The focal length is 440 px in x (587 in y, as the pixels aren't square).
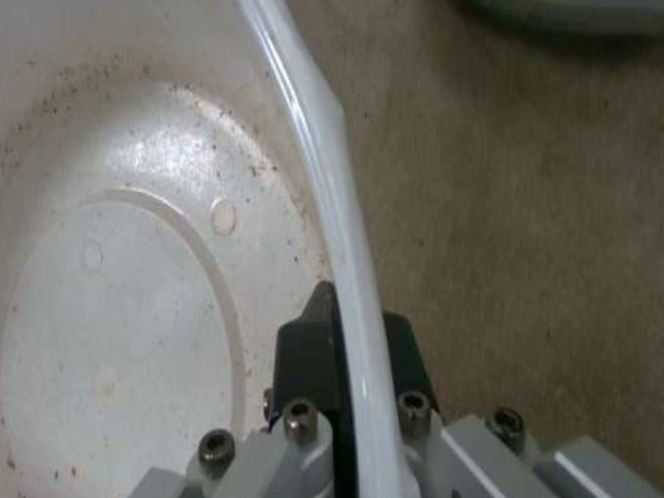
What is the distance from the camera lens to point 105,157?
192 mm

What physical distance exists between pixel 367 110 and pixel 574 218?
1.093ft

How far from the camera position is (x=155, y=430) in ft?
0.593

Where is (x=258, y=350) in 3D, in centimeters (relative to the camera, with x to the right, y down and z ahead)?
(-3.1, 3.2, 18.2)

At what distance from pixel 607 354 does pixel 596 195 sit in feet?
0.535

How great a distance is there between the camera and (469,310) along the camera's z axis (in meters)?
0.682

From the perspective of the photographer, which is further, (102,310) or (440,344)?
(440,344)

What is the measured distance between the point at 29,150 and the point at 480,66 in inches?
24.61

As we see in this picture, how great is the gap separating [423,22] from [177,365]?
2.103 feet

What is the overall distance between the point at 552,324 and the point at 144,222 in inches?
23.87

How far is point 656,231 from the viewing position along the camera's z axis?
1.936ft

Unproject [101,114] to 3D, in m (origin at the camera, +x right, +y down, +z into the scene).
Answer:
(-0.104, -0.046, 0.190)

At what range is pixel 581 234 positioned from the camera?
0.624 m

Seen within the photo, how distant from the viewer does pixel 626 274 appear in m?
0.604

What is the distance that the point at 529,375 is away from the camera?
651 mm

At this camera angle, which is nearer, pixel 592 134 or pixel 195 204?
pixel 195 204

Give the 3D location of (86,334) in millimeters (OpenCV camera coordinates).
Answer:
(-112, 29, 188)

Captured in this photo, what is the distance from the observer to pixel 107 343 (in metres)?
0.187

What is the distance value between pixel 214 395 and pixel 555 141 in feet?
1.975

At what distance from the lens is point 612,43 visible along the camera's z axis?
607 mm

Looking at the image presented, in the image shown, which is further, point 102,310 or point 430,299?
point 430,299
